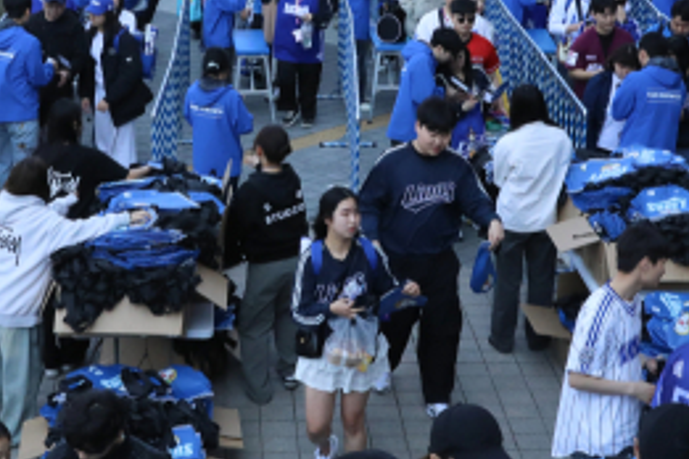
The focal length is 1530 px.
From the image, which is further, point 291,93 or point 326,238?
point 291,93

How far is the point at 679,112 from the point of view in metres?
9.65

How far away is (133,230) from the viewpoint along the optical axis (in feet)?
25.9

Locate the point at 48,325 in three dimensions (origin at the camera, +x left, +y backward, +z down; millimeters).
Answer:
(1504, -7973, 490)

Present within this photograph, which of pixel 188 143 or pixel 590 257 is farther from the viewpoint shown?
pixel 188 143

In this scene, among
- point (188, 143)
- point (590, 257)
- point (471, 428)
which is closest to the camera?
point (471, 428)

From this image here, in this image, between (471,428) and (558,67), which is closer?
(471,428)

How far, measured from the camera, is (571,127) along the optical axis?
10.9 meters

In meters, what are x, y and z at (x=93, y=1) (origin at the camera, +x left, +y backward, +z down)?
(1.91, -11.81, -1.75)

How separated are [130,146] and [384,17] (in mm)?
2850

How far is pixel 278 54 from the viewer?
13648mm

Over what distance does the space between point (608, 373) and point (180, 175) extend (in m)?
3.56

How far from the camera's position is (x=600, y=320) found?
6.00 metres

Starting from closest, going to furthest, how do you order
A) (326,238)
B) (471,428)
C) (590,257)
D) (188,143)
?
(471,428) → (326,238) → (590,257) → (188,143)

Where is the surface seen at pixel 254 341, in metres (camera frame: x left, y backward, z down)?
(0.49, -8.47, 0.61)

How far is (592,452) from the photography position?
6.18 metres

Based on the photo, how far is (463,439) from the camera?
12.9 ft

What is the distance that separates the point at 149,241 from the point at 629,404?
2852 mm

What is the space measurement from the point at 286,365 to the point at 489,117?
3267mm

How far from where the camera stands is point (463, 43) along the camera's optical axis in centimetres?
1044

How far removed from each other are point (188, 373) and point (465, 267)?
337cm

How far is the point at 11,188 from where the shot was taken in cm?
757

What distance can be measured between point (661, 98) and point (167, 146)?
13.8 ft
